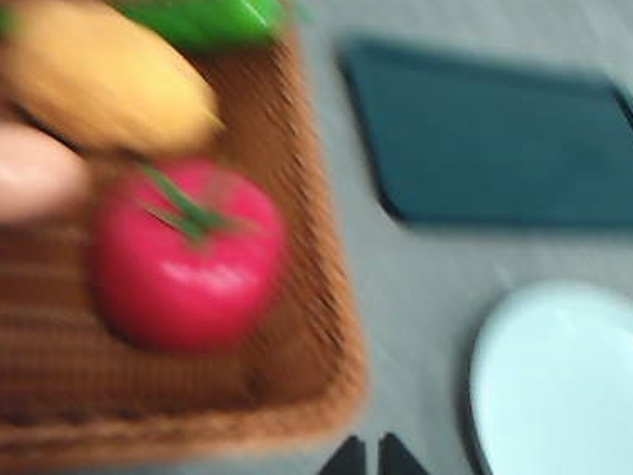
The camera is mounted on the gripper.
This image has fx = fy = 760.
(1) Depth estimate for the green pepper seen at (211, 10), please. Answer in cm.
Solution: About 40.5 cm.
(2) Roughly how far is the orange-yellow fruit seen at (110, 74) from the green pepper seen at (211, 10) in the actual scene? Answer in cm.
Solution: About 7.7 cm.
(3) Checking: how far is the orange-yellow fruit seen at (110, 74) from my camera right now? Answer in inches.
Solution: About 13.9 in.
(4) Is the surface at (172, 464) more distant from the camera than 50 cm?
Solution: No.
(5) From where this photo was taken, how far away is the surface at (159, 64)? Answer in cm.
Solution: About 36.6 cm.
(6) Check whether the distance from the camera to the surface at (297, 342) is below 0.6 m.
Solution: Yes.
